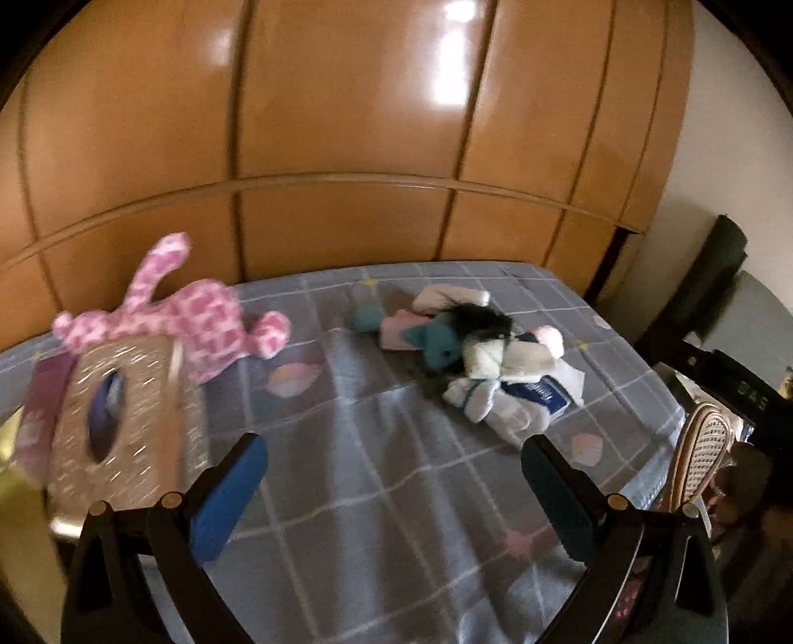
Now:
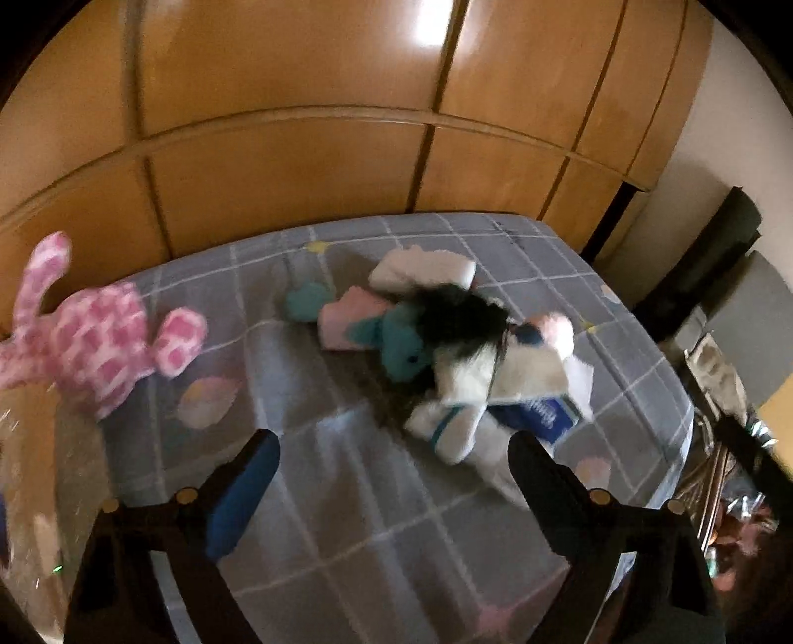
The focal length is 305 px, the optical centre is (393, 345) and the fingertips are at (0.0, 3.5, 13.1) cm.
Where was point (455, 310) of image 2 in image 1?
[475, 316]
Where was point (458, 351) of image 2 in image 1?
[479, 338]
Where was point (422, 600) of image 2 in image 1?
[461, 521]
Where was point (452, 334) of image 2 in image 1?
[474, 330]
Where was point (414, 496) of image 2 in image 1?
[451, 446]
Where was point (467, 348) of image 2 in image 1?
[484, 337]
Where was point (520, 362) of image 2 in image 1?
[521, 351]
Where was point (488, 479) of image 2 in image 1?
[504, 433]
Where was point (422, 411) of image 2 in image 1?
[454, 385]
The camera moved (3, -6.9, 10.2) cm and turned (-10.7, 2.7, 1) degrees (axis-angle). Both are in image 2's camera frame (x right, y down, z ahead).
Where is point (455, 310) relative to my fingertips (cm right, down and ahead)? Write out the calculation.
Match in image 1: (475, 316)
Lens distortion: small
With the camera's turn undone = (475, 316) rotated by (10.7, -2.7, -1) degrees = (461, 256)
Parallax in y = 256 - 310 = -54 px
Pixels from centre = 256 - 345 = -89 px
Depth = (focal length · move down - pixels from centre · move ahead) / parallax = (305 · (-6.9) - (-89) · 10.2) / (-54) = (-2104.5 - (-907.8)) / (-54) = -1196.7 / (-54) = 22.2 cm
Right of the camera = (x - centre x) · depth / focal length = (455 - 393) · 22.2 / 305 = 4.5 cm
Down from the camera = (y - centre y) · depth / focal length = (310 - 345) · 22.2 / 305 = -2.5 cm
Offset = (right, down, depth) - fingertips = (4.5, -2.5, 22.2) - (0.0, 3.5, 13.1) = (4.5, -6.0, 9.1) cm
Between the fingers? no
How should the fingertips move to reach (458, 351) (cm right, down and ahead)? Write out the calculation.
Match in image 1: (479, 338)
Lens distortion: small
With the camera's turn undone = (479, 338) rotated by (10.7, -2.7, -1) degrees = (465, 279)
Parallax in y = 279 - 351 = -72 px
Pixels from centre = 279 - 345 = -66 px
Depth = (focal length · move down - pixels from centre · move ahead) / parallax = (305 · (-6.9) - (-66) · 10.2) / (-72) = (-2104.5 - (-673.2)) / (-72) = -1431.3 / (-72) = 19.9 cm
Right of the camera = (x - centre x) · depth / focal length = (458 - 393) · 19.9 / 305 = 4.2 cm
Down from the camera = (y - centre y) · depth / focal length = (351 - 345) · 19.9 / 305 = 0.4 cm
Offset = (right, down, depth) - fingertips = (4.2, 0.4, 19.9) - (0.0, 3.5, 13.1) = (4.2, -3.1, 6.8) cm
Between the fingers? no
